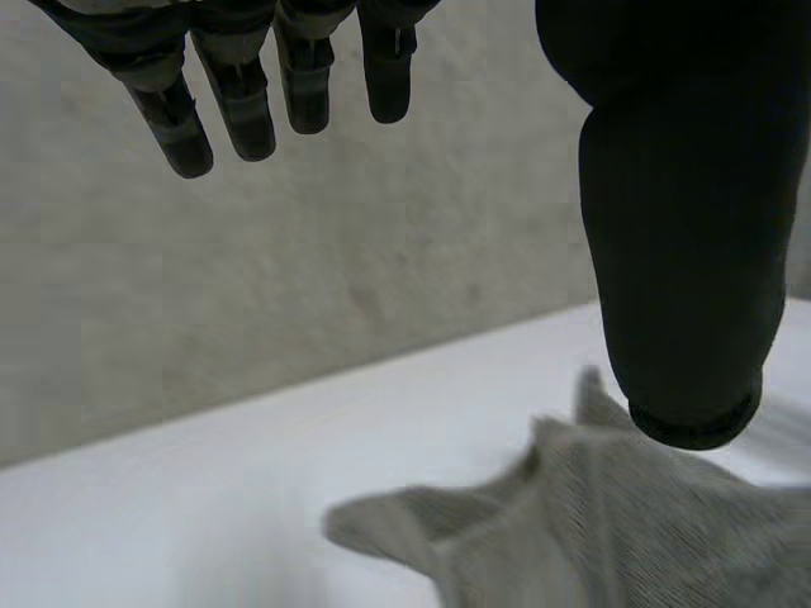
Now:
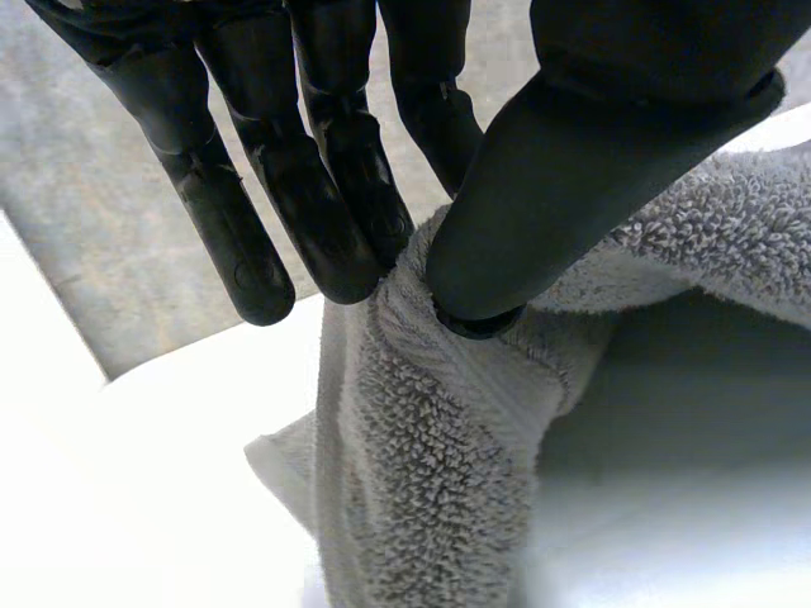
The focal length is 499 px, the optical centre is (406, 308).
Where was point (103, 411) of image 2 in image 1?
out of view
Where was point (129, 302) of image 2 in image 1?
out of view
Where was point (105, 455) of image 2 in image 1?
out of view
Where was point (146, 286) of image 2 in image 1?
out of view
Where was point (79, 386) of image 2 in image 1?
out of view
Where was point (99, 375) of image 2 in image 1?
out of view
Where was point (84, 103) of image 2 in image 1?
out of view
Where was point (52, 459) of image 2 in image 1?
out of view
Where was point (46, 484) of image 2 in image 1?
out of view
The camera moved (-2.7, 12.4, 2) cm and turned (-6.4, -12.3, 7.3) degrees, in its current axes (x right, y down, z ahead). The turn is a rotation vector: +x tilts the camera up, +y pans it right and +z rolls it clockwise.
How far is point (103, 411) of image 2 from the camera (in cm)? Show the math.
In image 1: out of view, so can't triangulate
Depth ≈ 55.5 cm
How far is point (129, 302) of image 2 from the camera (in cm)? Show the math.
In image 1: out of view, so can't triangulate
Depth ≈ 65.0 cm
